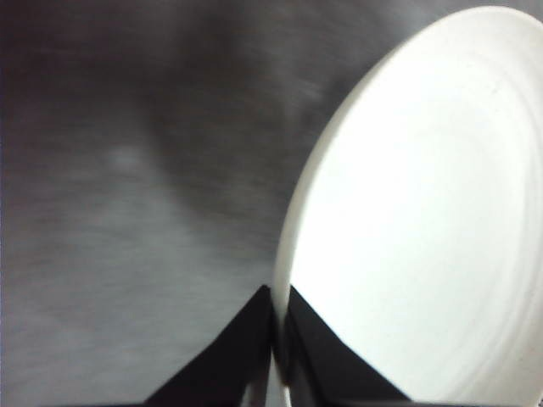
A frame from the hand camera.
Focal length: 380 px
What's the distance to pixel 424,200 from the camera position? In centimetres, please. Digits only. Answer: 17.0
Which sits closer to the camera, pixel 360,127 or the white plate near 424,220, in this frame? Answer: pixel 360,127
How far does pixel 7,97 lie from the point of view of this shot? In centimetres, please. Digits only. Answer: 16.3
